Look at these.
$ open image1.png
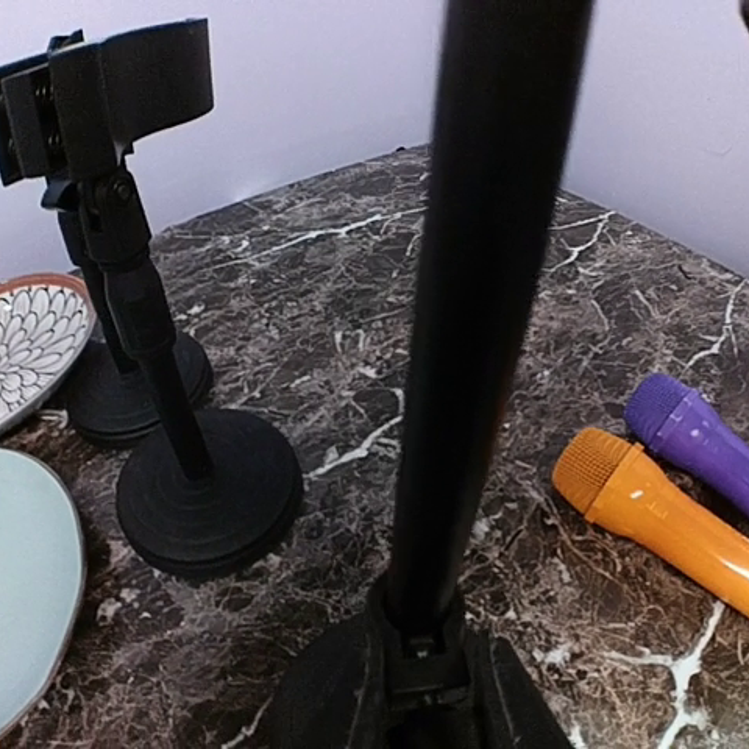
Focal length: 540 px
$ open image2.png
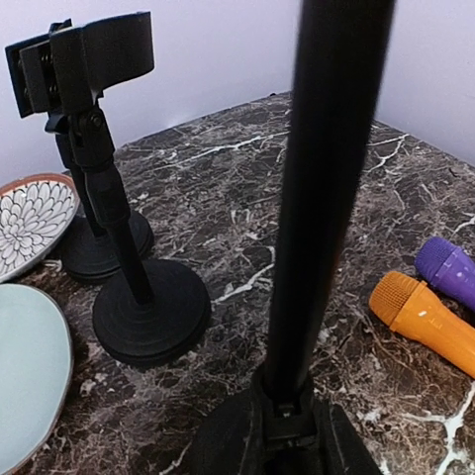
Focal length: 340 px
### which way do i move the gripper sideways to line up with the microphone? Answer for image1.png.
right

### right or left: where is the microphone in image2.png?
right

